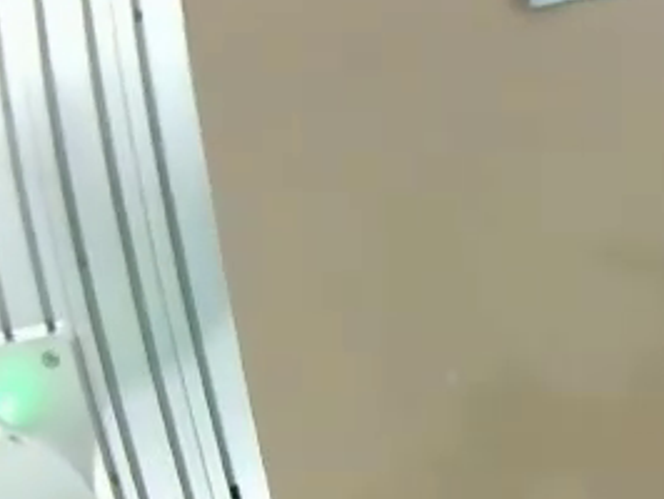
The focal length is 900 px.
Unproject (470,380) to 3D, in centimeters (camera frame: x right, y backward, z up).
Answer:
(6.5, -42.1, -6.2)

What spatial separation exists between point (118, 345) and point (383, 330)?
0.212m

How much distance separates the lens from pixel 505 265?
412mm

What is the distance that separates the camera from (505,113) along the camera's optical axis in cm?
40.0

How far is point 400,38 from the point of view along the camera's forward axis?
39.4 centimetres

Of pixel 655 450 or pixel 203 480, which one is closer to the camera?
pixel 655 450

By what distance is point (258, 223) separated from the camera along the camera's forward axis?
1.333ft

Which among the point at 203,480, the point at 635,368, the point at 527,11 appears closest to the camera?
the point at 527,11

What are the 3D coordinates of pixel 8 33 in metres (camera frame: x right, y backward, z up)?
(-0.201, -0.523, 0.131)

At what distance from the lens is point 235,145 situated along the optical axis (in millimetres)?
400

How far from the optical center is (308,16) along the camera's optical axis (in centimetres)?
39.1

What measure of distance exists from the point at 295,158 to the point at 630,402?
0.201 metres

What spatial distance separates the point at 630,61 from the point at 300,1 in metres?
0.153

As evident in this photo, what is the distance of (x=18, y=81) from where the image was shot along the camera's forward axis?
52.8 centimetres

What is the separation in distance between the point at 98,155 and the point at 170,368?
137 millimetres

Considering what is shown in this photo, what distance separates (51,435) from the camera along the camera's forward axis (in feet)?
1.808

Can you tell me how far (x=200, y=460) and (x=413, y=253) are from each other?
0.242 meters

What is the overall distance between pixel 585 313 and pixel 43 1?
36.3 centimetres

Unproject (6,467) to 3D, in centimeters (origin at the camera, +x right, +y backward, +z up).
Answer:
(-19.9, -51.0, -12.6)

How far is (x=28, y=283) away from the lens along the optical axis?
0.548 metres

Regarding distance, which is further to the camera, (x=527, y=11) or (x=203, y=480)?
(x=203, y=480)

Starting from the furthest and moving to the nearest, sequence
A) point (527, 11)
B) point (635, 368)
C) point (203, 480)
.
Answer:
1. point (203, 480)
2. point (635, 368)
3. point (527, 11)
